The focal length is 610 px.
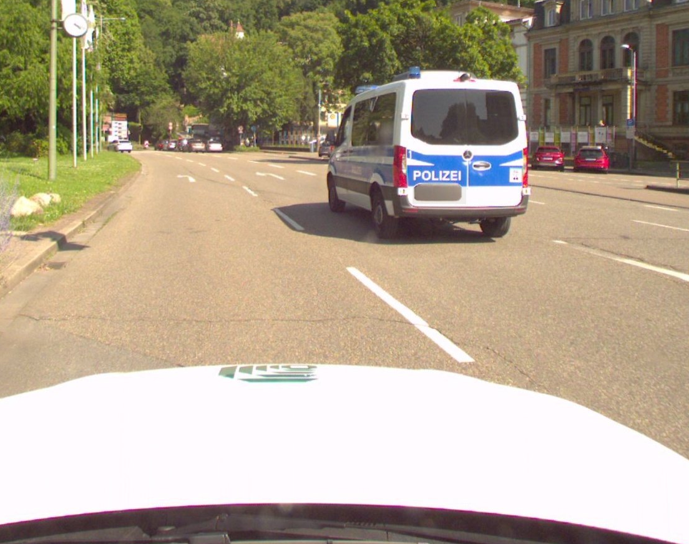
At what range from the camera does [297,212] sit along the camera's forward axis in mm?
12120

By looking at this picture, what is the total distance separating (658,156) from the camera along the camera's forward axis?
42.5 m

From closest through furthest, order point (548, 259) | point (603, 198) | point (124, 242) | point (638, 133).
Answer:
point (548, 259) < point (124, 242) < point (603, 198) < point (638, 133)

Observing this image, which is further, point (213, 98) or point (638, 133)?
point (213, 98)

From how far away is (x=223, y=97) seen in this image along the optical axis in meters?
66.5

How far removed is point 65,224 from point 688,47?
45385 mm

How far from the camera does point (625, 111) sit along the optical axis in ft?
144

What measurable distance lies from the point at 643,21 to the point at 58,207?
148ft

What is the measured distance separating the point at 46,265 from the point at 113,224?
3.55 metres

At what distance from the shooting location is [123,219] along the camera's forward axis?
11.1m

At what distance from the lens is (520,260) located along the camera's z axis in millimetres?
7787

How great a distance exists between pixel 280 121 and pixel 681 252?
68.9 meters

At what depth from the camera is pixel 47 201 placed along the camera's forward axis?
11053 millimetres

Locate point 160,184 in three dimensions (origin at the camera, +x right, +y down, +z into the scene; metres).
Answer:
(-6.12, -2.77, 19.31)

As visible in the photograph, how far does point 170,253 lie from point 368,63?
1078 inches

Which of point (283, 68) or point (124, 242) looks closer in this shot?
point (124, 242)

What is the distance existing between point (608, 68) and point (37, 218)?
44.1 meters

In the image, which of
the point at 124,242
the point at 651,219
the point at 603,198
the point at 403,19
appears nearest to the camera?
the point at 124,242

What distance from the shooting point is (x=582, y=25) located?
47.2m

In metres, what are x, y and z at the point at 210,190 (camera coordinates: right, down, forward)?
(-3.92, -2.26, 17.07)

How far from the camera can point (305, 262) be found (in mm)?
7494

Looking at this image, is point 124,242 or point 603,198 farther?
point 603,198

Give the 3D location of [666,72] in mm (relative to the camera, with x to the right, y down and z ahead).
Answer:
(22120, -13828, 43626)
